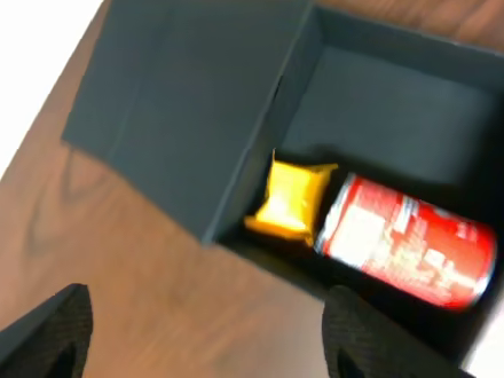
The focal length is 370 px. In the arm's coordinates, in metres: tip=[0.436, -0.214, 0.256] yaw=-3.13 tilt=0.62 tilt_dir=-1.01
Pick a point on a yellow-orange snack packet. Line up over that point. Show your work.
Yellow-orange snack packet: pixel (284, 219)
Spot straight below the gripper: (300, 228)
Error right in the image ≈ -0.013 m
Error up in the image ≈ 0.007 m
Image right, in the arm's axes = (cos(yaw), sin(yaw)) = (cos(-3.13), sin(-3.13)) = (-1.000, -0.012)
Image up, in the arm's axes = (-sin(yaw), cos(yaw)) = (0.012, -1.000)
Move = error right × image right + error up × image up = -0.013 × (-1.000, -0.012) + 0.007 × (0.012, -1.000) = (0.013, -0.007) m
Target = tip + move = (0.436, -0.214) + (0.013, -0.007) = (0.449, -0.221) m
Distance to move = √(0.013² + (-0.007)²) = 0.015 m
Lined up before moving (within 0.02 m)? 0.015 < 0.02, so yes
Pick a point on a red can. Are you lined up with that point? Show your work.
Red can: pixel (414, 245)
Spot straight below the gripper: (300, 228)
Error right in the image ≈ 0.078 m
Error up in the image ≈ -0.005 m
Image right, in the arm's axes = (cos(yaw), sin(yaw)) = (cos(-3.13), sin(-3.13)) = (-1.000, -0.012)
Image up, in the arm's axes = (-sin(yaw), cos(yaw)) = (0.012, -1.000)
Move = error right × image right + error up × image up = 0.078 × (-1.000, -0.012) + (-0.005) × (0.012, -1.000) = (-0.078, 0.004) m
Target = tip + move = (0.436, -0.214) + (-0.078, 0.004) = (0.358, -0.210) m
Distance to move = √((-0.078)² + 0.004²) = 0.078 m
Lined up (within 0.02 m)? 0.078 ≥ 0.02, so no
